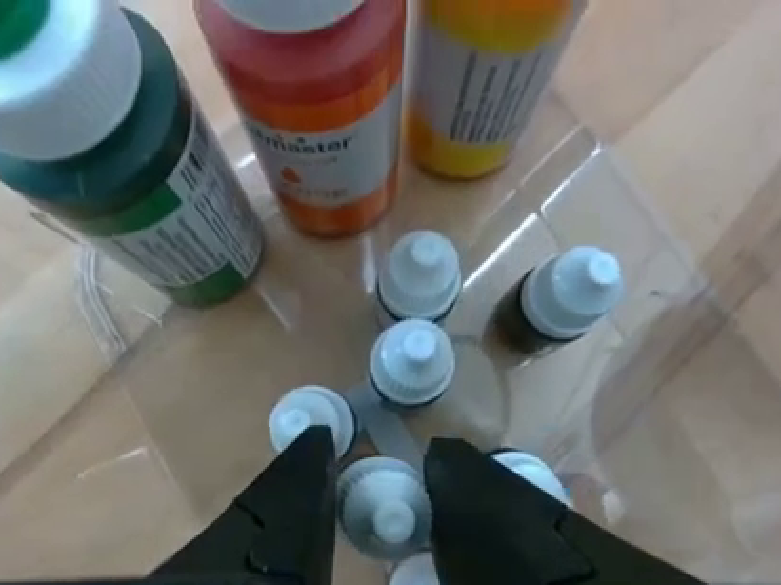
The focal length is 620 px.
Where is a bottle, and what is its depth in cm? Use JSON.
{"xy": [52, 69], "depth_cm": 7.6}
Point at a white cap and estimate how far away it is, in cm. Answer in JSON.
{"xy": [574, 286], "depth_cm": 12.3}
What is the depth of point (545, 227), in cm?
16.9
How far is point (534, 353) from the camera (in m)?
0.164
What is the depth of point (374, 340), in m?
0.168
